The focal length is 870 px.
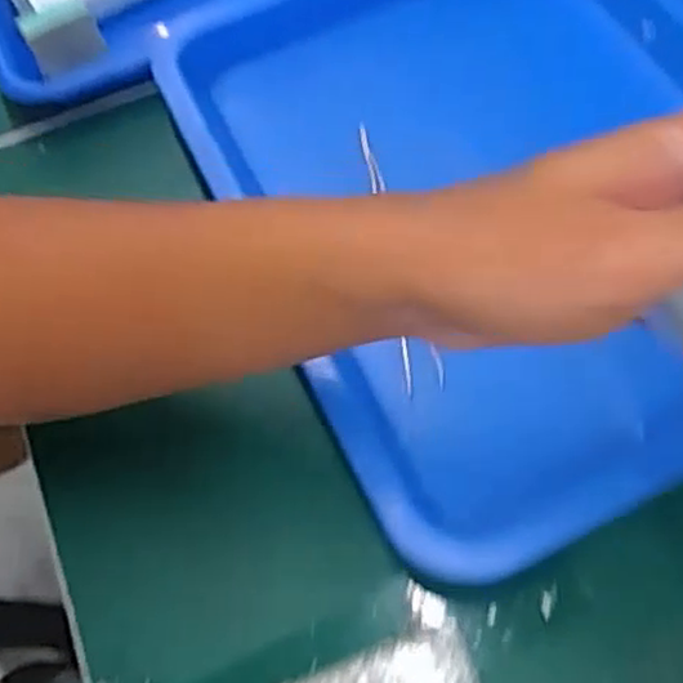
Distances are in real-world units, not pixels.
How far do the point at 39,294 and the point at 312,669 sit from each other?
172mm

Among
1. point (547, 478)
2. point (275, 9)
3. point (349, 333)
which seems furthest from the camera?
point (275, 9)

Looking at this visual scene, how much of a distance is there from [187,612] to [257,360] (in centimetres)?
12.2

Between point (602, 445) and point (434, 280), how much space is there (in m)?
0.15

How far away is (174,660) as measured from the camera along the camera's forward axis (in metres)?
0.35

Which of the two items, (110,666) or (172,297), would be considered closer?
(172,297)

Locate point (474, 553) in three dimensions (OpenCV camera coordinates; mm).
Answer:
(50, 78, 325)

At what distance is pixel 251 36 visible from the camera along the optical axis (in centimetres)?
47.3

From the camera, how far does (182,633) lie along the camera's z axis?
1.164 feet

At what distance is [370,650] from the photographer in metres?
0.34

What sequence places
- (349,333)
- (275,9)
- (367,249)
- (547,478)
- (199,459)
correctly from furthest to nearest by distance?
(275,9), (199,459), (547,478), (349,333), (367,249)

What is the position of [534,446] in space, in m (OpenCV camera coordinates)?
(0.079, 0.043, 0.354)

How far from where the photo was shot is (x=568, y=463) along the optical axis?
1.126ft

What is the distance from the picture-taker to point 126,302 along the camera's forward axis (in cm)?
29.8

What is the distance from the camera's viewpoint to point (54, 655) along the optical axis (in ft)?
1.55

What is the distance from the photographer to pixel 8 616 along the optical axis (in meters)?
0.48

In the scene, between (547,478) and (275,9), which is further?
(275,9)

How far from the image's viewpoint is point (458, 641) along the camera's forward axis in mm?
335

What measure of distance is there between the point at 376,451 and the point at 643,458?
10.7 cm

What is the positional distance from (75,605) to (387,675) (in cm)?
13.0

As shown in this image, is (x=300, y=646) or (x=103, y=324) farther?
(x=300, y=646)

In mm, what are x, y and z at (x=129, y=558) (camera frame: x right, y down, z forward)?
(-88, 90, 376)

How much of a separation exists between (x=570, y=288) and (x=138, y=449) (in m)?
0.25
